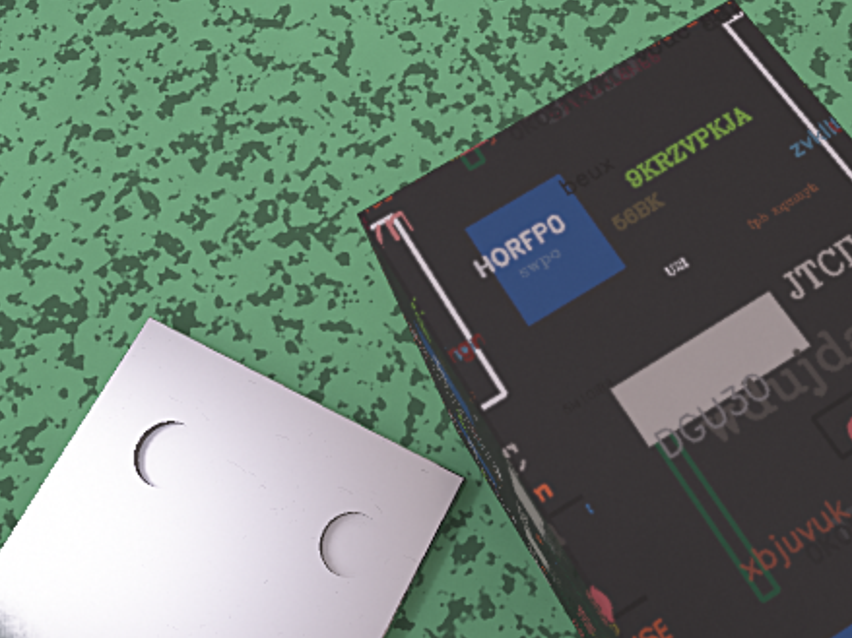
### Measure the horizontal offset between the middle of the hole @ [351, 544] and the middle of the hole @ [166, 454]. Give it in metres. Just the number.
0.072

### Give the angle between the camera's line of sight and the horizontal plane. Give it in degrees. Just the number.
71

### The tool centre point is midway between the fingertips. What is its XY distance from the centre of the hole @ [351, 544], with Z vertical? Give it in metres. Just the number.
0.062

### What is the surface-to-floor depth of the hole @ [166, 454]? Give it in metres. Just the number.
0.004

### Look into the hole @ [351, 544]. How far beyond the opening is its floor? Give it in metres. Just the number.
0.004

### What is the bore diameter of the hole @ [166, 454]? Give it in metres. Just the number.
0.023

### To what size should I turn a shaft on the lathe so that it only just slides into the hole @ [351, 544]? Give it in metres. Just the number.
0.021

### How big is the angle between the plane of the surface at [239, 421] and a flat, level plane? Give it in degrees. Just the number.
0

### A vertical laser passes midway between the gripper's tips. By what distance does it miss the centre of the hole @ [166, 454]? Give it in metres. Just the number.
0.133

